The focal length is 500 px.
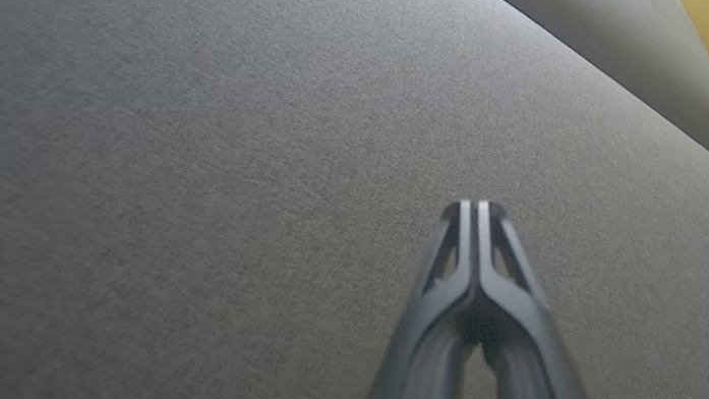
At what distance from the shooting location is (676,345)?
0.230 metres

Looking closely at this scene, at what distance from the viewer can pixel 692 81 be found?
63.2 cm

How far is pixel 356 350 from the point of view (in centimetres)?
17.3

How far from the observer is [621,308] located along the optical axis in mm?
228

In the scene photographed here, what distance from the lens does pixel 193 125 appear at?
19.5 cm

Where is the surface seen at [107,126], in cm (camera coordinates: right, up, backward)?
(-7.9, 2.4, -18.2)

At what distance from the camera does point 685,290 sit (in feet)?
0.842

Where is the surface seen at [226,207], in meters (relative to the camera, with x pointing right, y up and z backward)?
(-0.042, -0.002, -0.182)

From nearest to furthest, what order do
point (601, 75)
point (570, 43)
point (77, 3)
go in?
point (77, 3) < point (601, 75) < point (570, 43)

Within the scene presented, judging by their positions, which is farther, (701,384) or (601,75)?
(601,75)

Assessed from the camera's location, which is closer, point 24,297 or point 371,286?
point 24,297

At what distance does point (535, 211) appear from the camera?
0.241 m

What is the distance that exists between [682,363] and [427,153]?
16.7 centimetres

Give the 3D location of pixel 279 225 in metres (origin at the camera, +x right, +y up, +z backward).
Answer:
(-0.025, -0.009, -0.186)

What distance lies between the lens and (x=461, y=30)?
0.322m

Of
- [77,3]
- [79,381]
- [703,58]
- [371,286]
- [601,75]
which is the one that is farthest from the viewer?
[703,58]

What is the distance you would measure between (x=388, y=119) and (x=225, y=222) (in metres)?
0.093

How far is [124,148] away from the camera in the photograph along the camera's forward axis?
18.0 centimetres

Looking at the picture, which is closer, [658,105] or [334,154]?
[334,154]

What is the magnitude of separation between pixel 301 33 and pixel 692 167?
1.100 feet

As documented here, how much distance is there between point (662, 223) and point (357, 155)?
0.211 metres

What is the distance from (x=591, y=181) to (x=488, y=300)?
0.239m

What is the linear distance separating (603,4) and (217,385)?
66.3 centimetres
